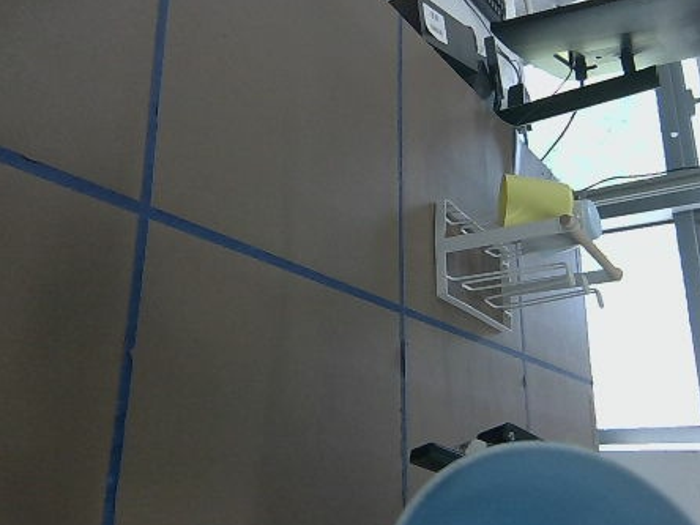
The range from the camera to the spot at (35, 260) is 445 mm.
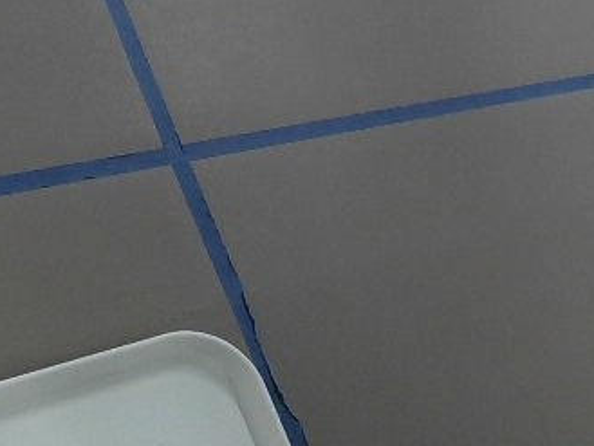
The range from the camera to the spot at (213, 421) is 357 mm.
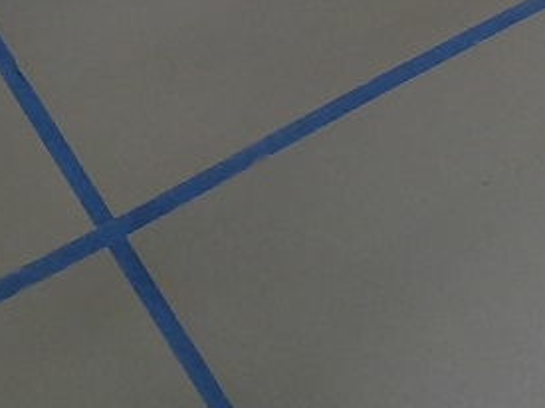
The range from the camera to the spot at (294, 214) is 451 mm.
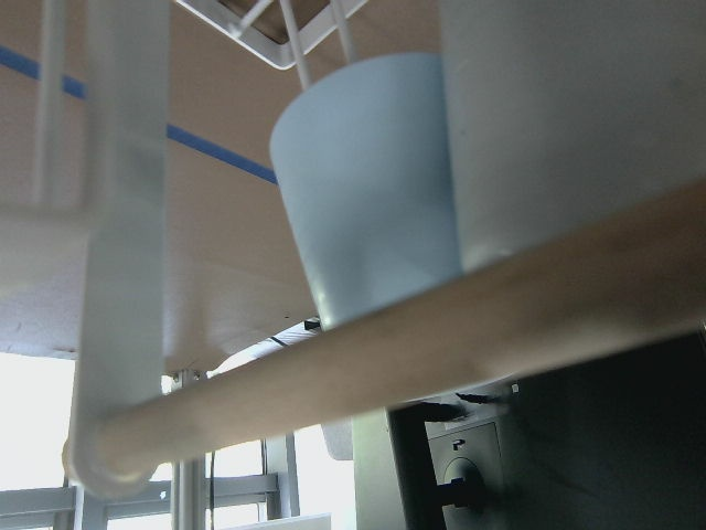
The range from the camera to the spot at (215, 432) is 97 mm.
